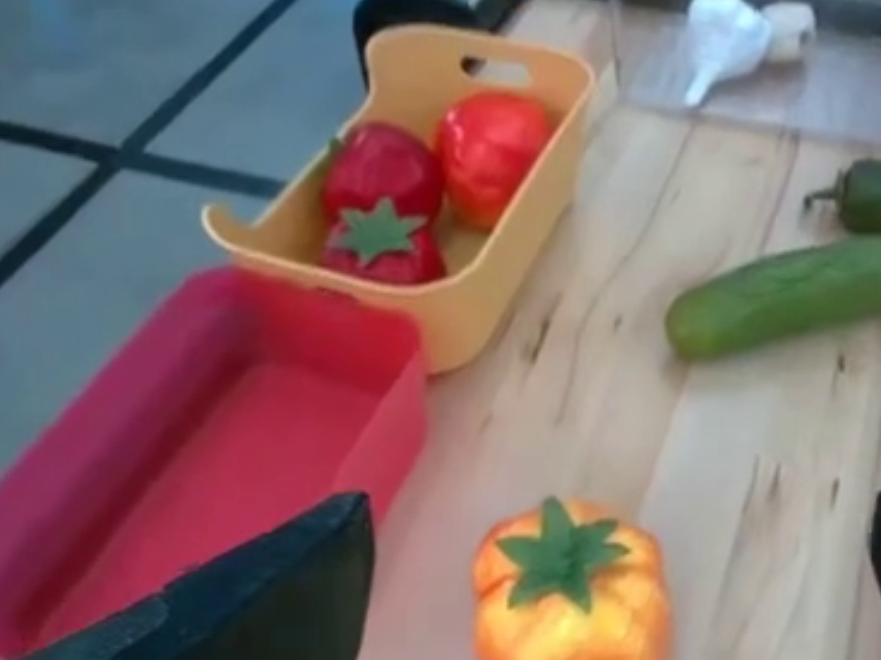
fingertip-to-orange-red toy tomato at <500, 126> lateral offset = Left: 40 millimeters
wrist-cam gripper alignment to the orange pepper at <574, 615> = Left: 3 millimeters, down: 101 millimeters
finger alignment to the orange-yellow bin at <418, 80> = Left: 94 millimeters, up: 76 millimeters
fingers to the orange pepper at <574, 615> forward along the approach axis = 121 millimeters
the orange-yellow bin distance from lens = 476 millimeters
